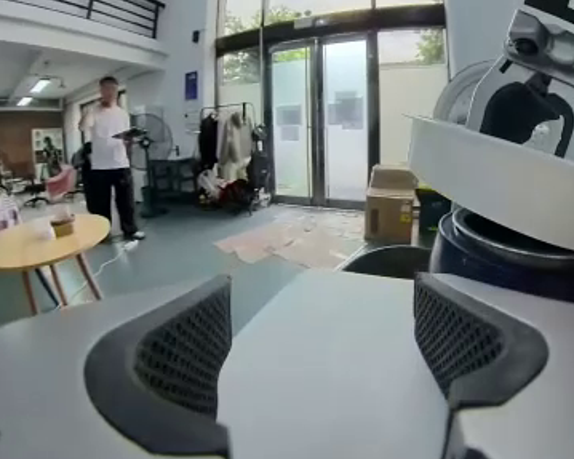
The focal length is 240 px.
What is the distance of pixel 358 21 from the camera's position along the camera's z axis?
2656 mm

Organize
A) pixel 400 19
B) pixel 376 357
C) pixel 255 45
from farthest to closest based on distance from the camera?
pixel 255 45
pixel 400 19
pixel 376 357

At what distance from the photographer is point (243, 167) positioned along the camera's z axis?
12.564ft

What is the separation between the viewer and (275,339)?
492 mm

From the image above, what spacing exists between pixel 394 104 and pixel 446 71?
0.93 meters

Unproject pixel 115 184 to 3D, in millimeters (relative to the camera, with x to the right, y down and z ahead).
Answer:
(-2261, -466, 2958)

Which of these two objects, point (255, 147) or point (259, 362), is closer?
point (259, 362)

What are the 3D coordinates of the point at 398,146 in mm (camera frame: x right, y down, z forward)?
(1617, -1160, 3133)

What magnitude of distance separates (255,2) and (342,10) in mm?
1810

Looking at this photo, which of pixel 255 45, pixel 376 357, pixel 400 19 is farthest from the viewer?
pixel 255 45

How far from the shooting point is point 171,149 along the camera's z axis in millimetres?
4827

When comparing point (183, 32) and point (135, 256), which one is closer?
point (135, 256)

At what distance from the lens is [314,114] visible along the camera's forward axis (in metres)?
3.52

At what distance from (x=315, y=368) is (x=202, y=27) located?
17.648 feet

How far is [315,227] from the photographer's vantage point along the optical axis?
3.19 m

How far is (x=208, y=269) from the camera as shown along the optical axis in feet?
8.04

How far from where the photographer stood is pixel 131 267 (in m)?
2.53

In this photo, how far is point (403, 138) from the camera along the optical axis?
3061 mm

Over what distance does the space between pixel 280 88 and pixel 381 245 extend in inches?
117.81

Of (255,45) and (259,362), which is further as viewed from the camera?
(255,45)

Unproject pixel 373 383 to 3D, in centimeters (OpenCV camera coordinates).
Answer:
(12.8, 25.7, 37.3)

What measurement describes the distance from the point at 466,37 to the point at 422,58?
68.7cm

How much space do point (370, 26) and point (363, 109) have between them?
4.333ft
